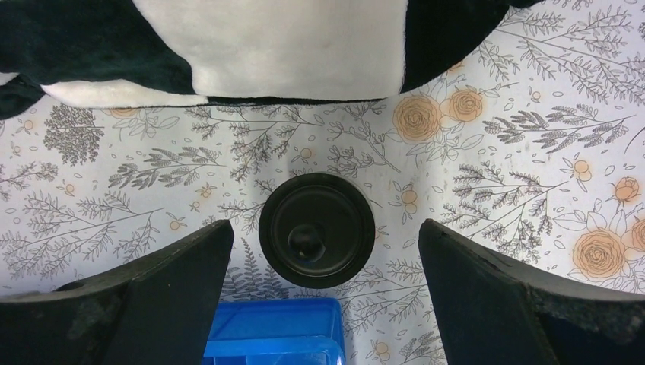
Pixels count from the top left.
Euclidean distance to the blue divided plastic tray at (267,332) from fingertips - 11 cm
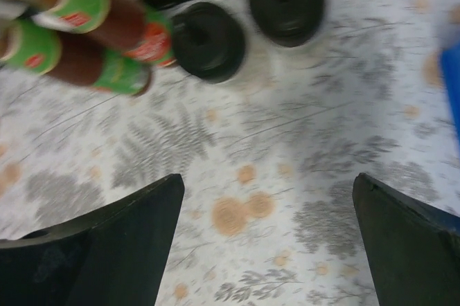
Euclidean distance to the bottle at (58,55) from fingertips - 22 cm
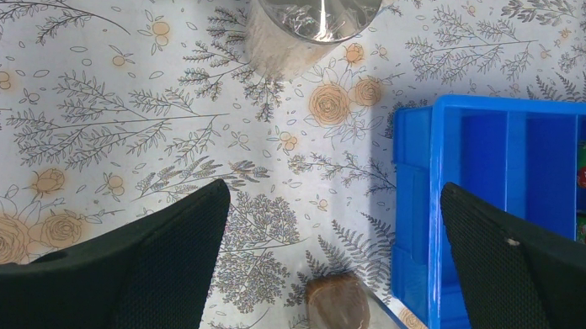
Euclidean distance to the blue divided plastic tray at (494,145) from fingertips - 24 cm
